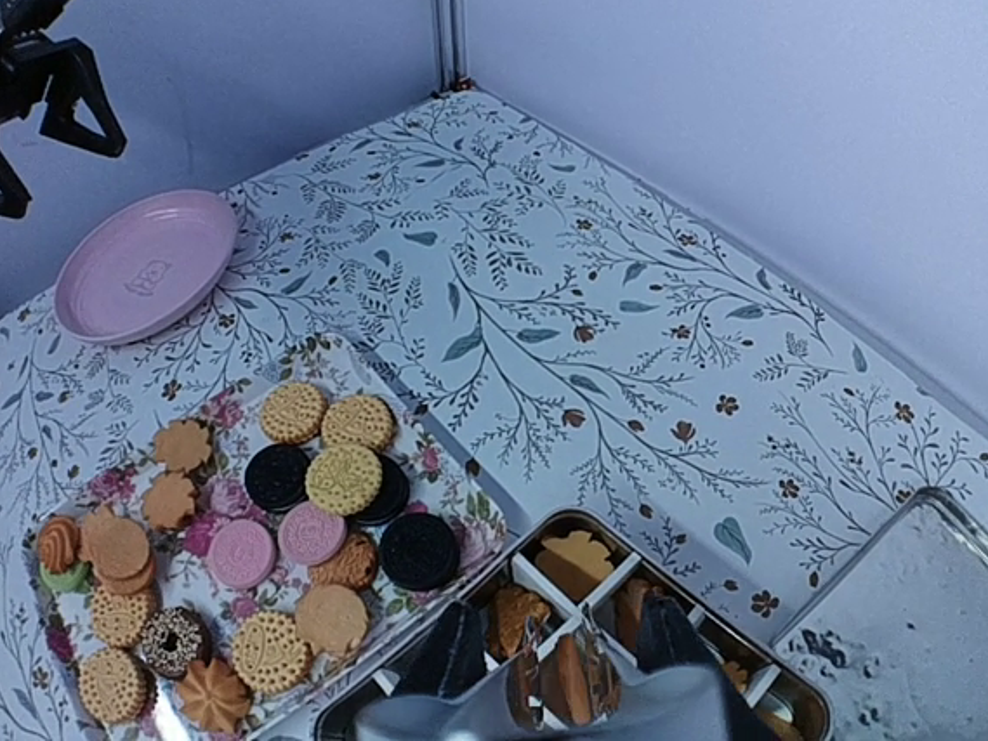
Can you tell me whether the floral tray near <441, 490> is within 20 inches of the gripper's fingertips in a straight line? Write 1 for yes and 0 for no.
1

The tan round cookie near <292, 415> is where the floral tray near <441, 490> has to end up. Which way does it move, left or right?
Left.

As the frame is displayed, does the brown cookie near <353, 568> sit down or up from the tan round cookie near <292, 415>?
Down.

